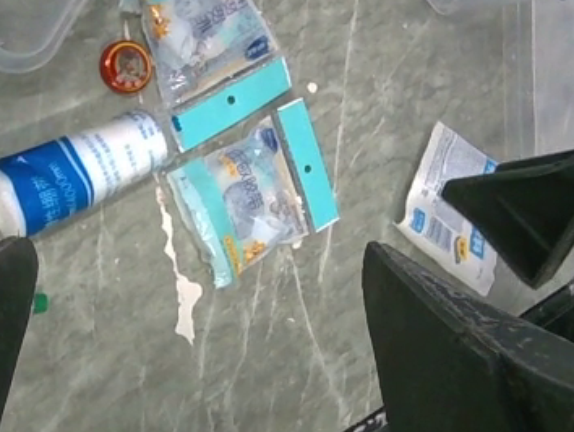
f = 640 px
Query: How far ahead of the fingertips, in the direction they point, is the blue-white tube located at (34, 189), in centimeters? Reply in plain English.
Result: The forward distance from the fingertips along the tool axis to the blue-white tube located at (34, 189) is 8.2 centimeters.
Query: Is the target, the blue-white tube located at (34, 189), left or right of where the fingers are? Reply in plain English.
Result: In this image, the blue-white tube located at (34, 189) sits on the gripper's left.
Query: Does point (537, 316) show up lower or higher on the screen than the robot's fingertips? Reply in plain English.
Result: Point (537, 316) is lower in the photo.
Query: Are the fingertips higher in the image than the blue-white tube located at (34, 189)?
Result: No.
